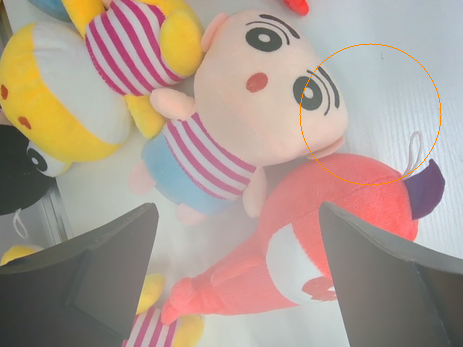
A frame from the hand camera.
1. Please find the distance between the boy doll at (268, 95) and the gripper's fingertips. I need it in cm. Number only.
7.5
